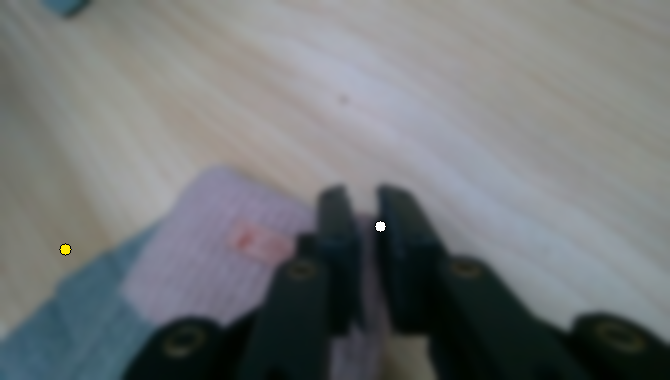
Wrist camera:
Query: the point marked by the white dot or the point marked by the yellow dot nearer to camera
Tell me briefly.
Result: The point marked by the white dot, it seems.
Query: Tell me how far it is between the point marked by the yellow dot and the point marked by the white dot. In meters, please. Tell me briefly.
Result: They're about 0.125 m apart.
